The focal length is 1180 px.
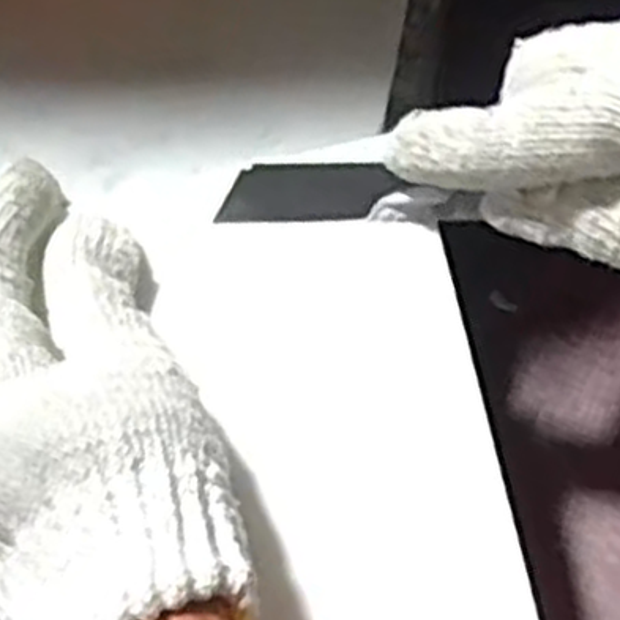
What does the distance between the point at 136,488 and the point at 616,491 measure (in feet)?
0.69

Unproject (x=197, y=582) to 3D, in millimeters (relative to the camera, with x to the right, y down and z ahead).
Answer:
(-25, 62, 266)

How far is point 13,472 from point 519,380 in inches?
9.03

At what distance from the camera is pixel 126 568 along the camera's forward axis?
266 mm

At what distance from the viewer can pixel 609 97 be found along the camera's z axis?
11.48 inches

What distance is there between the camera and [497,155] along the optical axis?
0.31 m

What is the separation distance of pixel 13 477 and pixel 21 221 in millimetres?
78

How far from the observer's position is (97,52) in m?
0.36

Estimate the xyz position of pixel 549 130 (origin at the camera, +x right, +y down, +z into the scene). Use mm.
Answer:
(62, -46, 301)

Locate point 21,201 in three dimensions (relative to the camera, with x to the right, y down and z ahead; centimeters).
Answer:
(-7.9, -3.0, 32.3)

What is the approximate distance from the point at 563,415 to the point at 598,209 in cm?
14.3

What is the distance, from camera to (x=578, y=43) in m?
0.32

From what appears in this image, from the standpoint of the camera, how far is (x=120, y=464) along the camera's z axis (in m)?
0.28

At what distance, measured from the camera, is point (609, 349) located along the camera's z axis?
43.5 cm

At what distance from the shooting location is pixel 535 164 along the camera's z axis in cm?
30.6

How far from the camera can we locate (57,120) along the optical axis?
0.36m
